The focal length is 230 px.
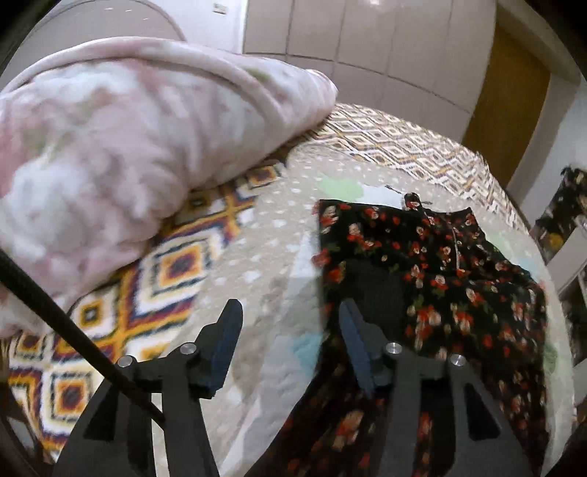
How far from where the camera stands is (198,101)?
0.222 meters

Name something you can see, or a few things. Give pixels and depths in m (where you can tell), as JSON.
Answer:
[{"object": "bulky pink blanket", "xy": [128, 154], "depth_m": 0.178}, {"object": "black flowered garment", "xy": [440, 279]}]

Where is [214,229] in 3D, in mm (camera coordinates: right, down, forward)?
(-113, -23, 313)

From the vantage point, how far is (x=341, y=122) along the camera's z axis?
0.768 metres

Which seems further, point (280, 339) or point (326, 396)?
point (280, 339)

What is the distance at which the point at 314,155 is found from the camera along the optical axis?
49.0 cm

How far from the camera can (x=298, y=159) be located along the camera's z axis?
1.524ft

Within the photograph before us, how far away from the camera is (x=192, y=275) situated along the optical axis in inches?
10.04

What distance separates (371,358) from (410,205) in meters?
0.359

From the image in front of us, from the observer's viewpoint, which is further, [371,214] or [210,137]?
[371,214]

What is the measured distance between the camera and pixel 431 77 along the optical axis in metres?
1.202

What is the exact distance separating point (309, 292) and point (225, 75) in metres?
0.305

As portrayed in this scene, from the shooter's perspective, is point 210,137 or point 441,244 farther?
point 441,244

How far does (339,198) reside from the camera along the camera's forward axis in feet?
1.287

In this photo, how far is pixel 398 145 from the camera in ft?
2.297

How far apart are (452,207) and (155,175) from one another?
587 millimetres

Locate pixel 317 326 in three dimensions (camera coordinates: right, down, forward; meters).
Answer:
(0.028, 0.086, 0.229)

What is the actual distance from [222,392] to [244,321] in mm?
78
